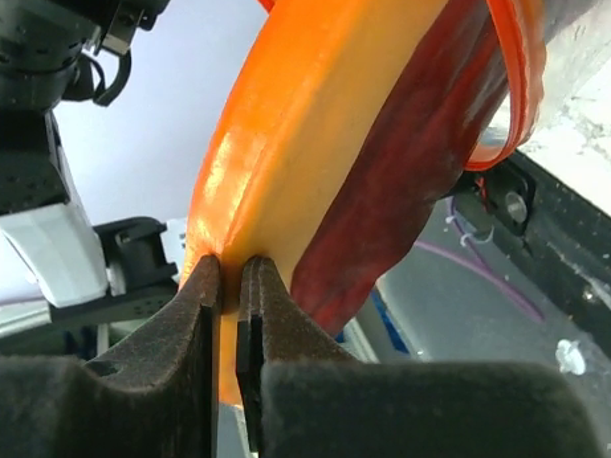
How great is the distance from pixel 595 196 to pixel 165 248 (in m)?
0.38

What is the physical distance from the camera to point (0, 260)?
2.439ft

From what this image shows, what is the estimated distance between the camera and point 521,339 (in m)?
0.60

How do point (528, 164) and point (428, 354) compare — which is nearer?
point (528, 164)

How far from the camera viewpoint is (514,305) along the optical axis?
0.59m

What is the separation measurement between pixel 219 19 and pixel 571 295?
0.53m

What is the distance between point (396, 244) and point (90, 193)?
69.8 cm

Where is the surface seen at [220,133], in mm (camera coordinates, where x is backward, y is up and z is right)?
(-134, 25, -22)

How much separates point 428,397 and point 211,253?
108mm

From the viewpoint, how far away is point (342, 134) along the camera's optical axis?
0.12 metres

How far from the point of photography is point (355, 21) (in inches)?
4.32

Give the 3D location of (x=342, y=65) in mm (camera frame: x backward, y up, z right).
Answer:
(-114, 36, 8)

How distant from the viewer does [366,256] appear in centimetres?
16.9

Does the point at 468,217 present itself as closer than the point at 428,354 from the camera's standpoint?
Yes

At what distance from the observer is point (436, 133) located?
150 mm

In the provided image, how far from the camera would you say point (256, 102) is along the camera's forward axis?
123mm

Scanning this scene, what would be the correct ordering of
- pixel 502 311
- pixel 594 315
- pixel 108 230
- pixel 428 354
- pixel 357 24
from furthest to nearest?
pixel 428 354 > pixel 502 311 > pixel 108 230 > pixel 594 315 > pixel 357 24

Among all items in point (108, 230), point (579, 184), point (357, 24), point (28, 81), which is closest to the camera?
point (357, 24)

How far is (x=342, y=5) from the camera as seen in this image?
0.11 meters

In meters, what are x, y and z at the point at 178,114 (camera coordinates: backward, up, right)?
(-0.742, 0.167, -0.186)

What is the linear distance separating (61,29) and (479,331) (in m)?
0.63

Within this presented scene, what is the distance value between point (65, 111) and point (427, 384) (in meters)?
0.75

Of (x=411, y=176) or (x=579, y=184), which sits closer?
(x=411, y=176)
